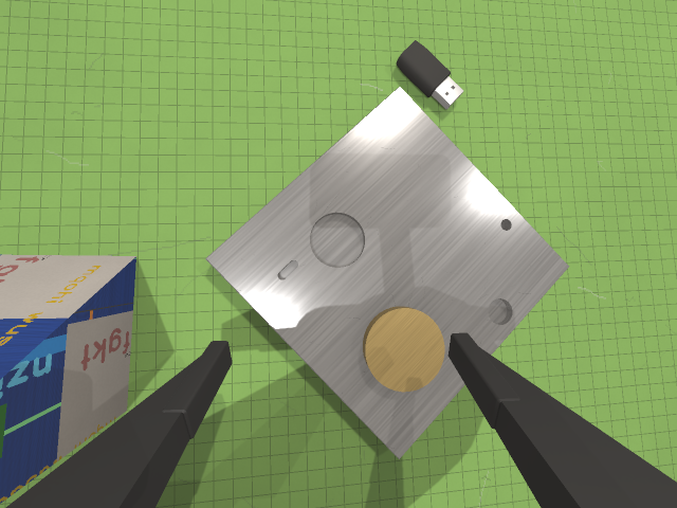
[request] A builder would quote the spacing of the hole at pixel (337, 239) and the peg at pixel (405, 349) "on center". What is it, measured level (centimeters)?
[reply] 6.0
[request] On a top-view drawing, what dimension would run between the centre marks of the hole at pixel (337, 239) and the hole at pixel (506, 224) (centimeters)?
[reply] 9.0
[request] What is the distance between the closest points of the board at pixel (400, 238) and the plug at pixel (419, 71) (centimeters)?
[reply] 1.2
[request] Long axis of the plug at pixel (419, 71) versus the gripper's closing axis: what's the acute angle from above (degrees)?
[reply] 45
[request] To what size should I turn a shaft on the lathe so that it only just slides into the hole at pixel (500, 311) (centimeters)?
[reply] 1.3
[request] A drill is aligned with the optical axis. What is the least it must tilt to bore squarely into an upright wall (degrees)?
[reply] 83
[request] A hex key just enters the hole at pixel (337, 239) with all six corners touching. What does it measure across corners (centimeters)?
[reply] 2.7
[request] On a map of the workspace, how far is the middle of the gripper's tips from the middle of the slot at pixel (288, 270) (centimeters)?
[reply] 3.7
